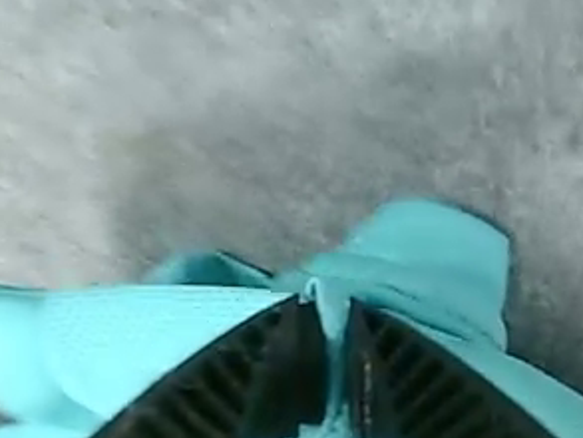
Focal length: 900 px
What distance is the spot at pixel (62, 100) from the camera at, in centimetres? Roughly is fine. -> ~21 centimetres
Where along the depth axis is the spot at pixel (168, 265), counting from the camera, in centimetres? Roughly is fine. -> ~21 centimetres
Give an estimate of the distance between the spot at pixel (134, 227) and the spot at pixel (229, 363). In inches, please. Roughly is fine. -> ~4 inches
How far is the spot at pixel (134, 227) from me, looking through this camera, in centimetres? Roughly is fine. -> ~22 centimetres
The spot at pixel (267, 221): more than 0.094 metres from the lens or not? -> Yes
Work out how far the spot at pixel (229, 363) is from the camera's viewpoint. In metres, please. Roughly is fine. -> ~0.12 metres
